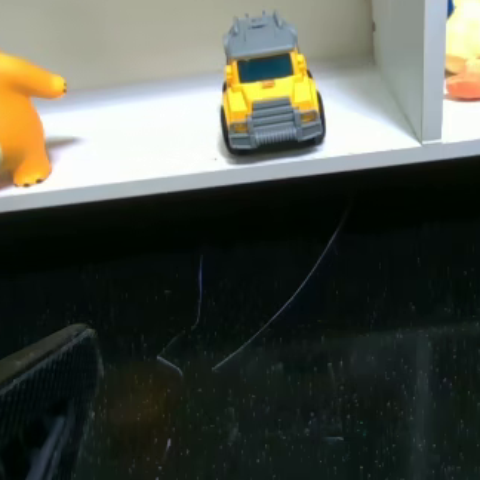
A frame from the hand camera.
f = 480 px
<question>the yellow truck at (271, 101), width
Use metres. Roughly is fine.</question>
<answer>Somewhere near 0.05 m.</answer>
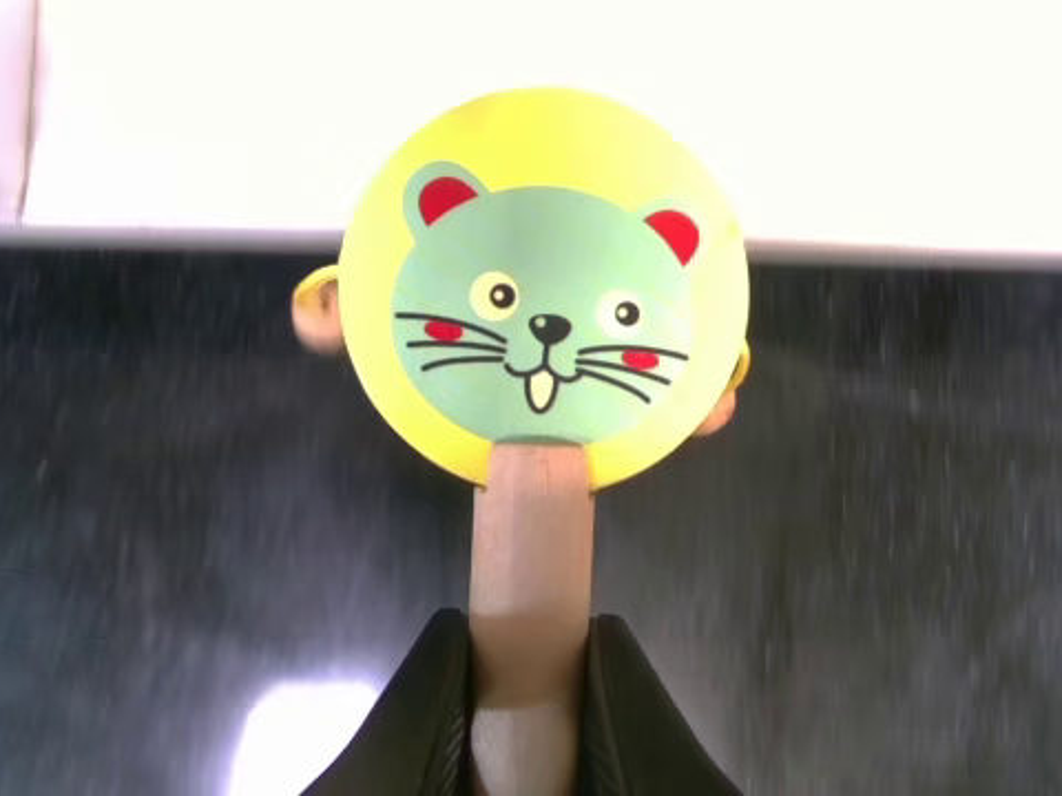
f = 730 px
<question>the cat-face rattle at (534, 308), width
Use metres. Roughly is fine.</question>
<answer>Somewhere near 0.05 m.</answer>
